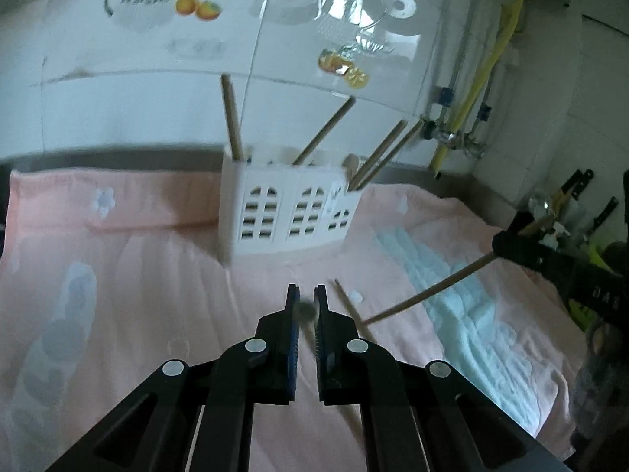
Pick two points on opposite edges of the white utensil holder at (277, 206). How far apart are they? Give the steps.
Real size: about 13.7 cm
Edges: (287, 147), (291, 250)
Apparent size = sqrt((291 - 287)^2 + (250 - 147)^2) = 103 px
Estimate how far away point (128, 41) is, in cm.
23.0
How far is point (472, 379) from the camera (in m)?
0.24
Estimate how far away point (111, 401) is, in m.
0.14
